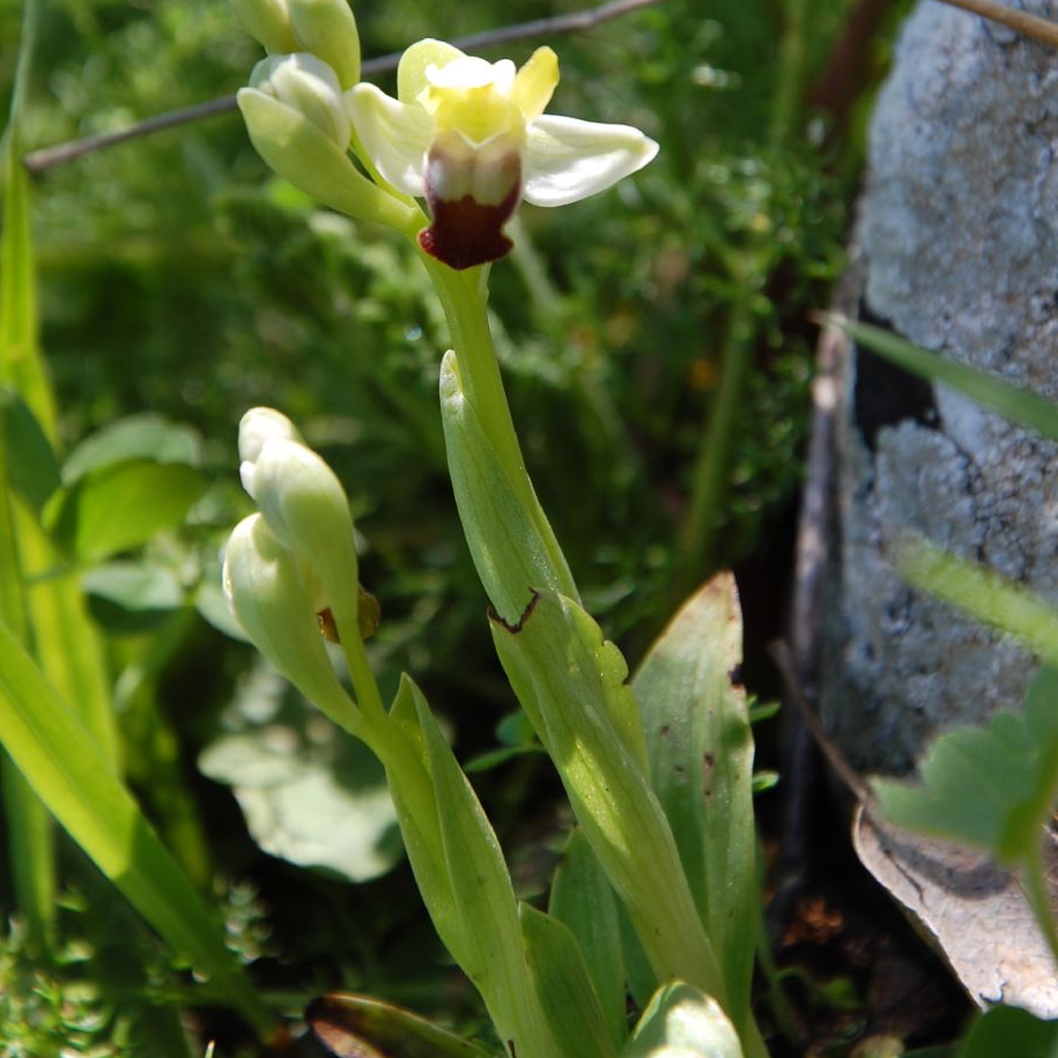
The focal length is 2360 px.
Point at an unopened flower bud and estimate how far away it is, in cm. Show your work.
Pixel: (283, 614)
Edges: (237, 527), (345, 729)
Size in pixels = √((345 - 237)² + (729 - 527)²) = 229 px
Real size ≈ 1.8 cm
Distance = focal length × real size / size in pixels = 2360 × 1.8 / 229 = 18.6 cm
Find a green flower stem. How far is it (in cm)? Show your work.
Pixel: (490, 393)
Edges: (423, 251), (572, 597)
Size in pixels = √((572 - 423)² + (597 - 251)²) = 377 px
Real size ≈ 2.9 cm
Distance = focal length × real size / size in pixels = 2360 × 2.9 / 377 = 18.2 cm
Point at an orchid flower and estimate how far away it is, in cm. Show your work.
Pixel: (485, 146)
Edges: (353, 121), (649, 161)
Size in pixels = √((649 - 353)² + (161 - 121)²) = 299 px
Real size ≈ 2.3 cm
Distance = focal length × real size / size in pixels = 2360 × 2.3 / 299 = 18.2 cm
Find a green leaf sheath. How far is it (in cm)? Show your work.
Pixel: (708, 769)
Edges: (690, 603), (737, 1019)
Size in pixels = √((737 - 690)² + (1019 - 603)²) = 419 px
Real size ≈ 3.5 cm
Distance = focal length × real size / size in pixels = 2360 × 3.5 / 419 = 19.7 cm
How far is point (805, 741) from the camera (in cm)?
22.9
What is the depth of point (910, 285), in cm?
22.0
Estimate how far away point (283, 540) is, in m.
0.183
